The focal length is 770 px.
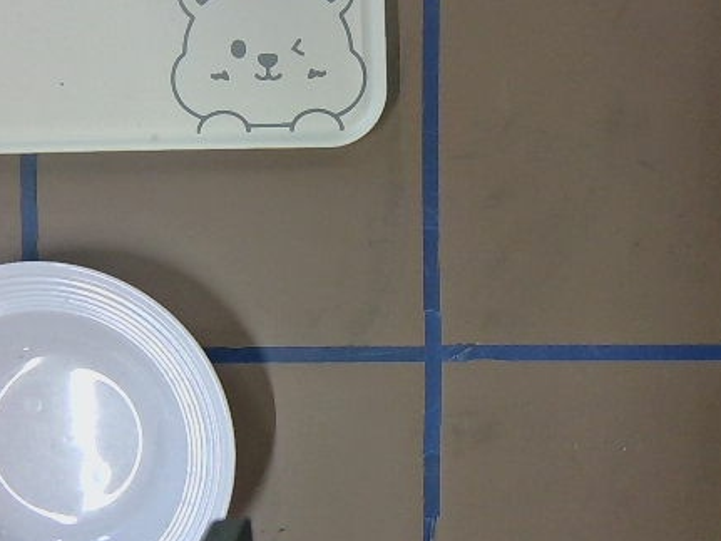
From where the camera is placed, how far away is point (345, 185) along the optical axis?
472 millimetres

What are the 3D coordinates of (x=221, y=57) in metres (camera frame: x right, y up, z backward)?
(-0.083, 0.128, -0.470)

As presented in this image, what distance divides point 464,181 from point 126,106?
20.9 cm

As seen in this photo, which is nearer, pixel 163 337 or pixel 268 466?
pixel 163 337

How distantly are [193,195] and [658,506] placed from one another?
0.345 m

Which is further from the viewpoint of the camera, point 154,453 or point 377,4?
point 154,453

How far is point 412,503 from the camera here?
1.587 ft

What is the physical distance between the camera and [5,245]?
49.5cm

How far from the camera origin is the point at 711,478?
0.465 m

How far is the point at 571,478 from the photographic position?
0.473 m

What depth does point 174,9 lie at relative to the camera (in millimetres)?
470

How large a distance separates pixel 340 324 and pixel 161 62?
19.0 centimetres

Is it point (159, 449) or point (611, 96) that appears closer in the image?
point (611, 96)

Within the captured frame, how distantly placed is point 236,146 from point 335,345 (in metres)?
0.135

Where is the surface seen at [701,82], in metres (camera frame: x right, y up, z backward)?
(0.206, 0.113, -0.447)

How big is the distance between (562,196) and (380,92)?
0.127 metres

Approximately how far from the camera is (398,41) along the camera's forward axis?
462 mm

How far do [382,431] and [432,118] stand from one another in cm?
19.5

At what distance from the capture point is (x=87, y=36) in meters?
0.477

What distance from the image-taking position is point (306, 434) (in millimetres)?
487

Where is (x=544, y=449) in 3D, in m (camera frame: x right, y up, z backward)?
(0.114, -0.111, -0.473)
